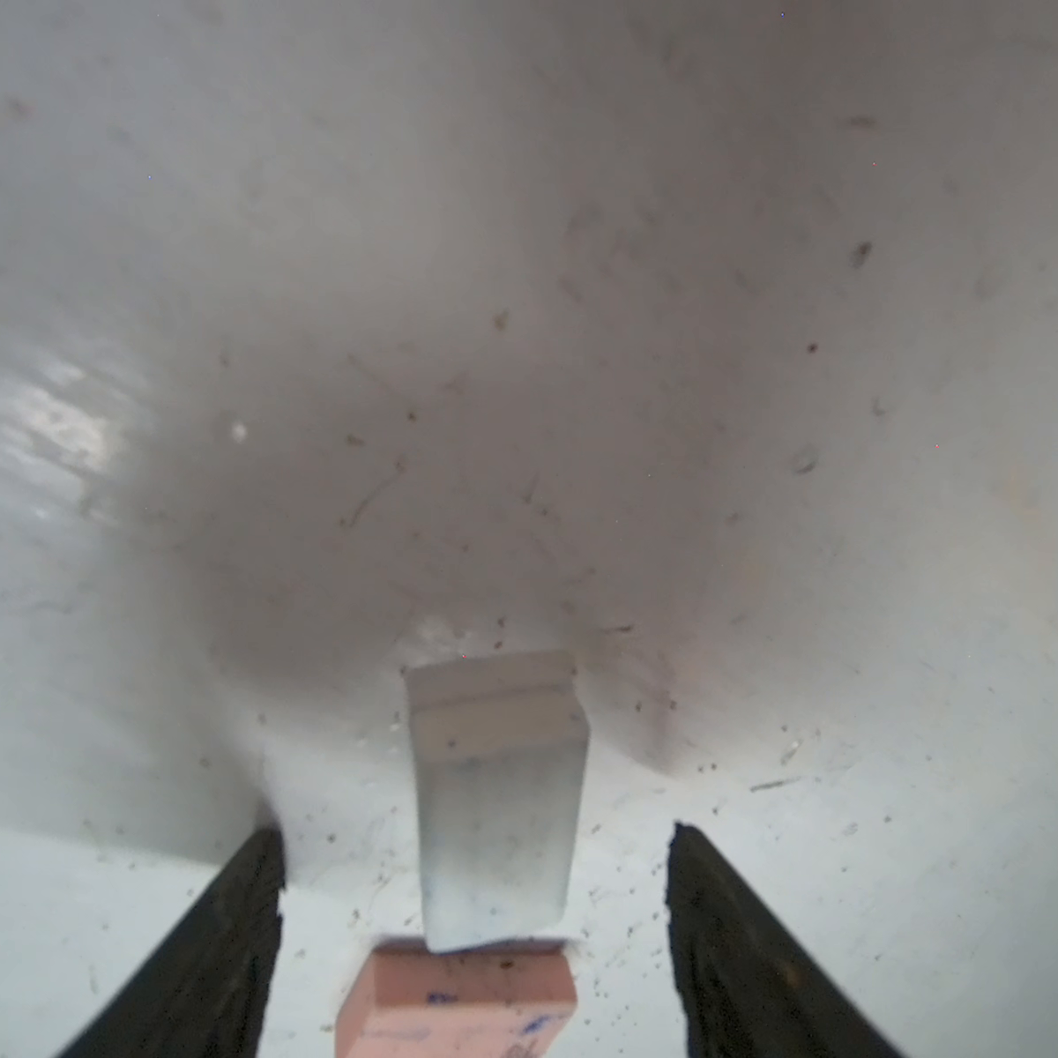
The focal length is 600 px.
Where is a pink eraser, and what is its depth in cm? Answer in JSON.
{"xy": [488, 1004], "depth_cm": 11.7}
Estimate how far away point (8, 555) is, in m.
0.065
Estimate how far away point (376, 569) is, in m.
0.075
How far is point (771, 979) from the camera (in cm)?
6.5
